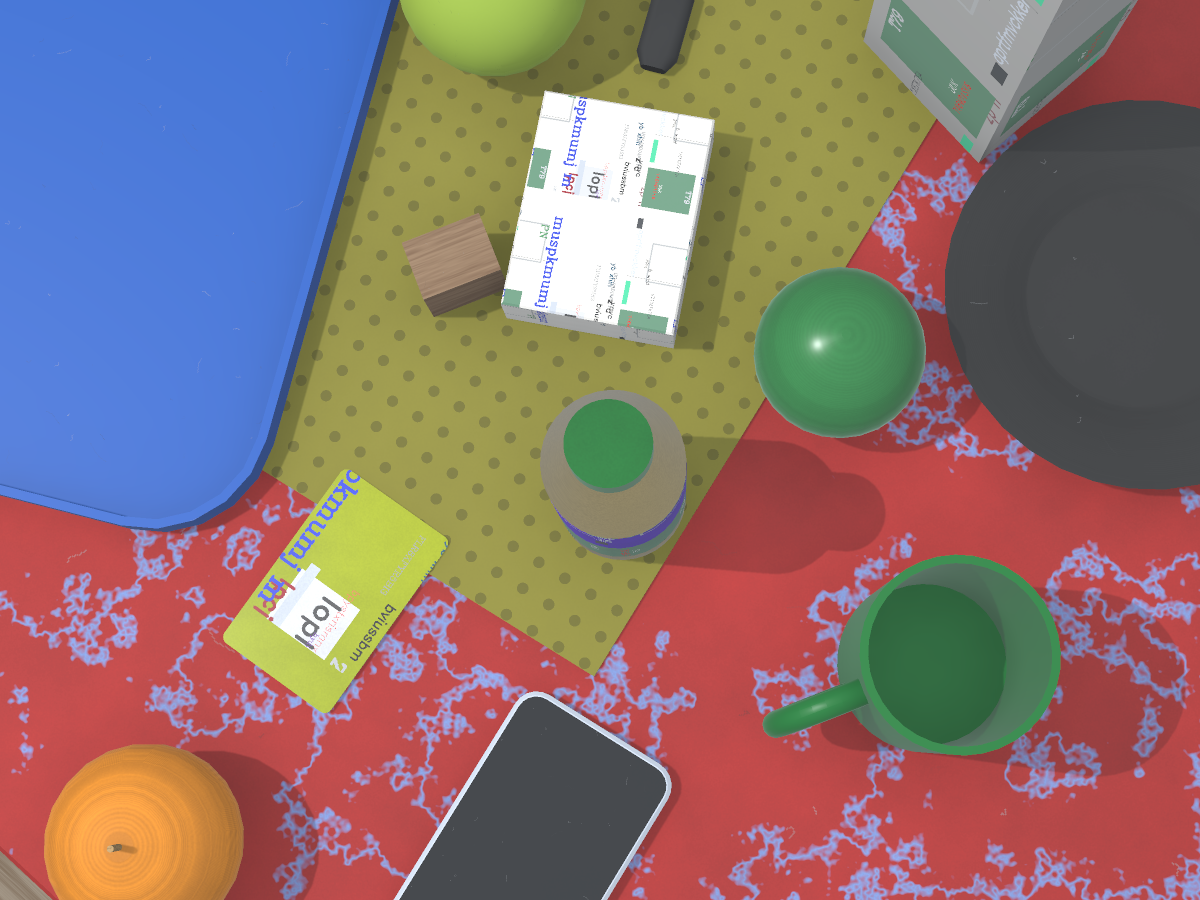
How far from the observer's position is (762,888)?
2.425 ft

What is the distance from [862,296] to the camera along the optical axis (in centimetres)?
70.8

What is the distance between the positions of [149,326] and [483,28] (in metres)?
0.187

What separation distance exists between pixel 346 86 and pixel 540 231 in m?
0.112

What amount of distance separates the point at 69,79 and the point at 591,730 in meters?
0.352

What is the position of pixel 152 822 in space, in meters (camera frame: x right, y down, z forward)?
(-0.164, 0.136, 0.687)

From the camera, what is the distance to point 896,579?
2.159 ft

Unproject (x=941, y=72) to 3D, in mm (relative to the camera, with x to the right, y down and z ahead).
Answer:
(134, -148, 738)

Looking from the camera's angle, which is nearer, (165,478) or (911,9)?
(911,9)

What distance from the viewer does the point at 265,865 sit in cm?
74.9

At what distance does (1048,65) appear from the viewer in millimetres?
696

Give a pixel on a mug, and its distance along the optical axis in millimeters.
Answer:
(941,661), 745 millimeters

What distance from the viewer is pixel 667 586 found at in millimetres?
758

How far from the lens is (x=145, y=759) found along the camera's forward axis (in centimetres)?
70.4

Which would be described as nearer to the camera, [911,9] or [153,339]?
[911,9]

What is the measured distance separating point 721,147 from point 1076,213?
148 millimetres

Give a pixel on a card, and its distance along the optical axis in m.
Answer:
[335, 590], 0.762 m

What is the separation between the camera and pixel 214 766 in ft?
2.479
